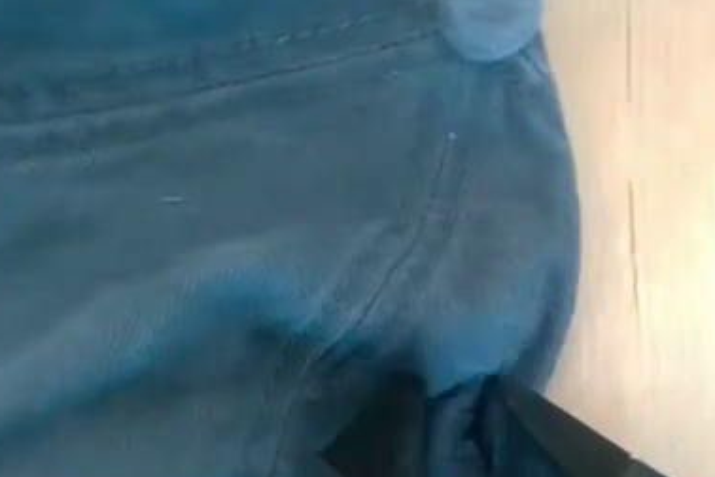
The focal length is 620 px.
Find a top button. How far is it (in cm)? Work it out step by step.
Pixel: (490, 10)
Endpoints: (443, 21), (541, 21)
Apparent size = 541 - 443 = 98 px
Real size ≈ 1.6 cm
Depth = focal length * real size / apparent size = 620 * 1.6 / 98 = 10.1 cm
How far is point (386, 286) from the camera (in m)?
0.103
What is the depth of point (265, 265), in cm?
10.2
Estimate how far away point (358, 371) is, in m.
0.104
